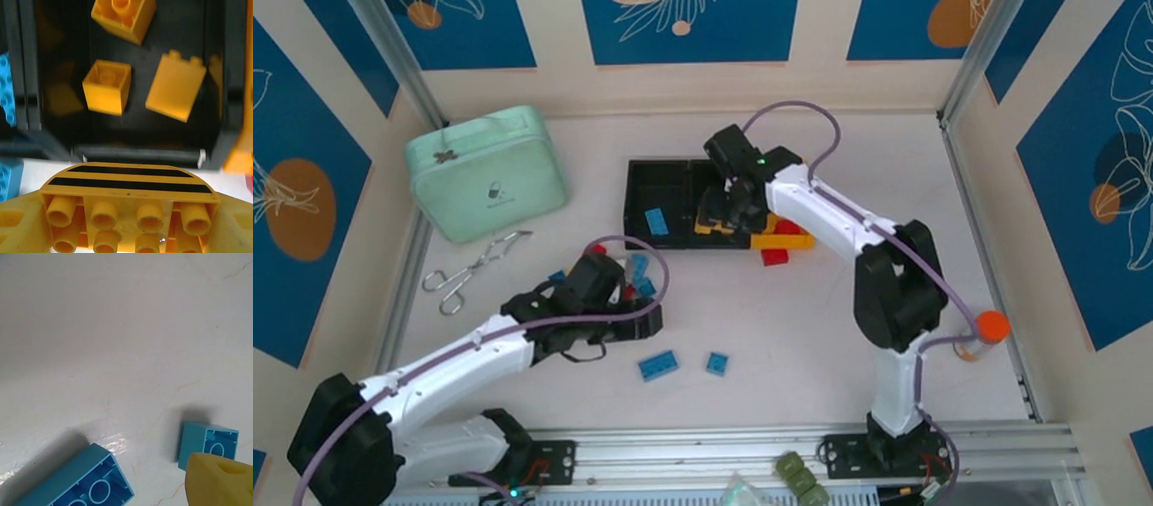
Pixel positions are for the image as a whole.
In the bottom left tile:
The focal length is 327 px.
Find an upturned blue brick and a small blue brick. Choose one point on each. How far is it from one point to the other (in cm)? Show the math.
Upturned blue brick: at (66, 499), depth ≈ 16.5 cm
Small blue brick: at (209, 443), depth ≈ 20.9 cm
Offset in the image plane ≈ 9.2 cm
Depth offset = 20.9 − 16.5 = 4.4 cm
Distance = √(offset in the image plane² + depth offset²) = √(9.2² + 4.4²) = 10.2 cm
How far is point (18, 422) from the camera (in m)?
0.174
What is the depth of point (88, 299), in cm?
19.1
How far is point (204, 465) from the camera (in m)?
0.081
